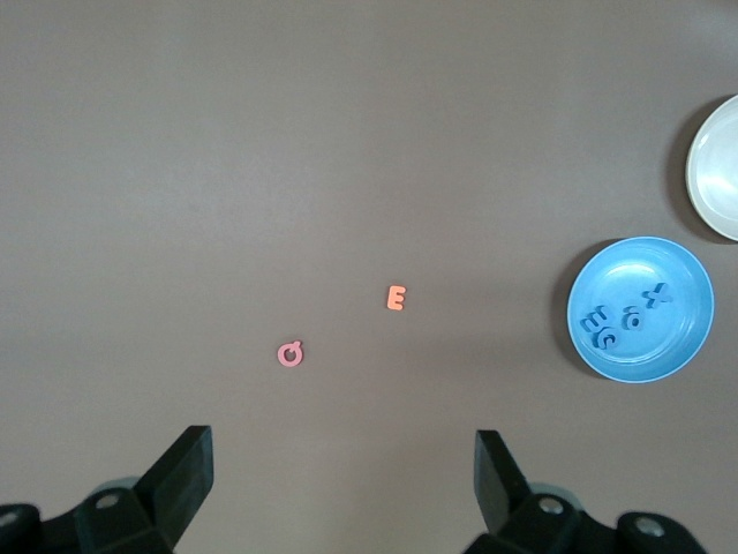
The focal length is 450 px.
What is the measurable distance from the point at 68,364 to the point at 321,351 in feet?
1.148

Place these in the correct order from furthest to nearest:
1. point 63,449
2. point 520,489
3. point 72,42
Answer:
point 63,449
point 72,42
point 520,489

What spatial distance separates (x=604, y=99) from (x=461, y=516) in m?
0.609

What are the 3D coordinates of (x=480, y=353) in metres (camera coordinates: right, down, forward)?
(0.149, 0.099, 0.619)

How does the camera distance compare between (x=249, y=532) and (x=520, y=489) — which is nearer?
(x=520, y=489)

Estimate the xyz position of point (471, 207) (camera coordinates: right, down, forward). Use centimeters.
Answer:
(13.1, -10.0, 59.7)

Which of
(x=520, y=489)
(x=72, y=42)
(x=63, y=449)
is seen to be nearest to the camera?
(x=520, y=489)

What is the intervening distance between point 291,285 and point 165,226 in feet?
0.605

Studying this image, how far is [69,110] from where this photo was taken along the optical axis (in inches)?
22.66

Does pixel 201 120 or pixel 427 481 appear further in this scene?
pixel 427 481

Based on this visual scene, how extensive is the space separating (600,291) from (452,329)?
207mm

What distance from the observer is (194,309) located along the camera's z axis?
607 millimetres

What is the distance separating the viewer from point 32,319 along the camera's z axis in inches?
23.79

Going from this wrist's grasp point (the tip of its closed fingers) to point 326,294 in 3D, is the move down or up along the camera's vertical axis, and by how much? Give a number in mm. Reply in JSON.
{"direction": "up", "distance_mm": 45}

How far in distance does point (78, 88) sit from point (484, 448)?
673 mm

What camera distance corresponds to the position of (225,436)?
62.7 cm

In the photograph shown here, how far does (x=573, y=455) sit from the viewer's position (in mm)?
637

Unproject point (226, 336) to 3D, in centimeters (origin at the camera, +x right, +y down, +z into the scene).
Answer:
(-20.0, 7.5, 61.1)

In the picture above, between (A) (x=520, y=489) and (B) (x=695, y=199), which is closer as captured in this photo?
(A) (x=520, y=489)

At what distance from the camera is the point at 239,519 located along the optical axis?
64.2cm

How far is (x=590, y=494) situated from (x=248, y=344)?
53.7 centimetres

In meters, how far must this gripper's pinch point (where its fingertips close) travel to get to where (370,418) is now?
0.480

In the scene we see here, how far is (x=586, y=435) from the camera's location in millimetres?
634

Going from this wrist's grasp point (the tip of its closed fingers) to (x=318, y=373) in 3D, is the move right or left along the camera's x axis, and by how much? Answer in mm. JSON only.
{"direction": "left", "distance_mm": 64}

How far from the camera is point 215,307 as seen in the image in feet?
1.991

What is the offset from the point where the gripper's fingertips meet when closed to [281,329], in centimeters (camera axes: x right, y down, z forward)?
(-11.4, 0.3, 44.7)

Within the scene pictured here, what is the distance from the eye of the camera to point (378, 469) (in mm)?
635
